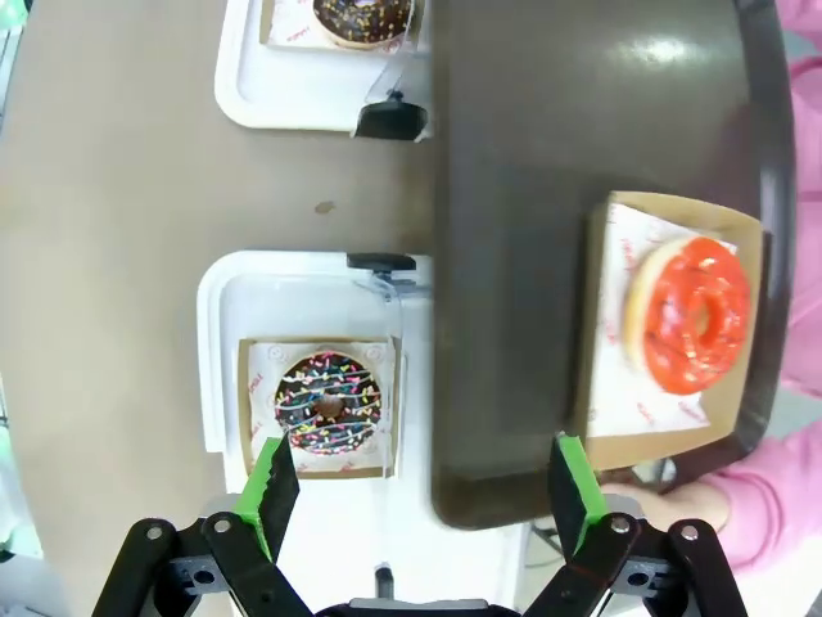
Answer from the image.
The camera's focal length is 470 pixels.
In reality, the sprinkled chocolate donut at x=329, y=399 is 9.0 centimeters wide.
